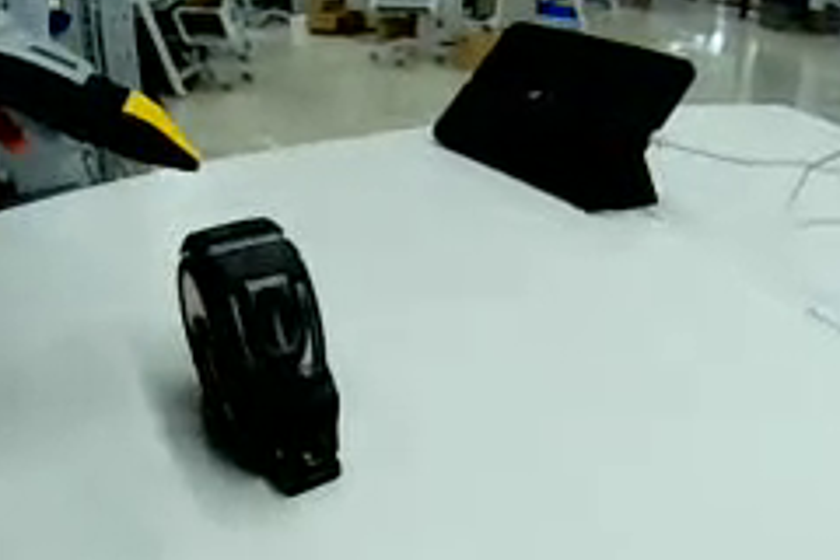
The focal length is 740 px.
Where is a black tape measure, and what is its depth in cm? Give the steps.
Location: (246, 292)
Edges: (231, 226), (290, 493)
Apparent span = √((290 − 231)² + (493 − 226)²) = 273 px
True span ≈ 10.9 cm
Depth = focal length × true span ÷ apparent span = 740 × 10.9 ÷ 273 = 29.5 cm
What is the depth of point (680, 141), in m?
0.706
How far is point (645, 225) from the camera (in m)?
0.512
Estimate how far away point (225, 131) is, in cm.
320.2
